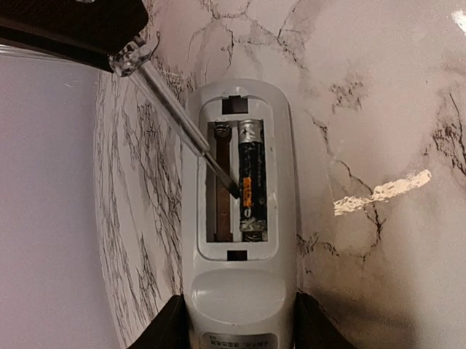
**Please, the length of the battery seen at (x=251, y=148), in inches?**
1.8

